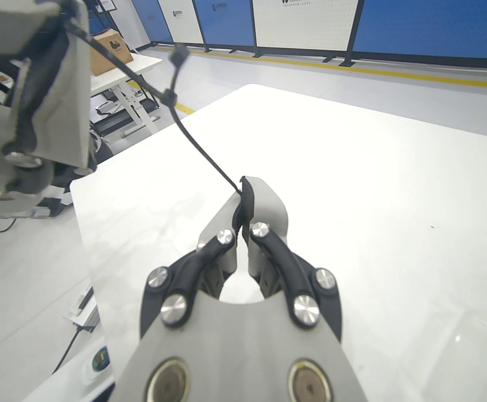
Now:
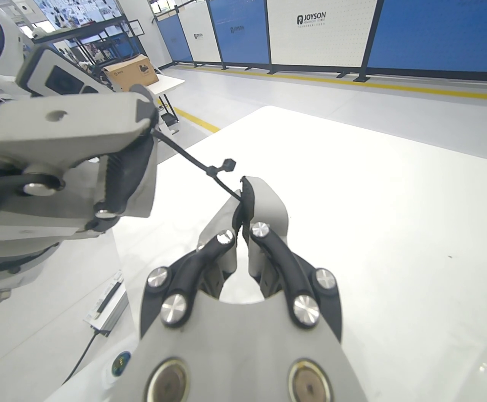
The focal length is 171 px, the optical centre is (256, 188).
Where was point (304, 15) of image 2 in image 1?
out of view
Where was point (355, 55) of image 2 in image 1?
[340, 38]
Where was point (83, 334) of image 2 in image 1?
[64, 331]
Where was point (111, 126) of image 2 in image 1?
out of view
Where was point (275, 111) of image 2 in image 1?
[259, 89]
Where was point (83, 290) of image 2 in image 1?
[62, 287]
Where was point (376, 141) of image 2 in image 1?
[362, 117]
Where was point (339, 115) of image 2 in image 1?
[326, 101]
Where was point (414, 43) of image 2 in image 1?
[398, 26]
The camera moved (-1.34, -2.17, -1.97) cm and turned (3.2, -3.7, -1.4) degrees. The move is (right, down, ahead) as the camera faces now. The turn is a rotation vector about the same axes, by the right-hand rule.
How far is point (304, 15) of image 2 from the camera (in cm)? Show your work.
Match in image 1: out of view, so can't triangulate
Depth by eye: about 199.6 cm
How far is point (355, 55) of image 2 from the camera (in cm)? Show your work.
Match in image 1: (340, 38)
Lens distortion: small
Without the rotation = (340, 38) rotated by (-3.2, 3.7, 1.4) degrees = (353, 52)
Disparity in y = 52 - 55 = -3 px, too small to triangulate
Depth by eye: about 191.8 cm
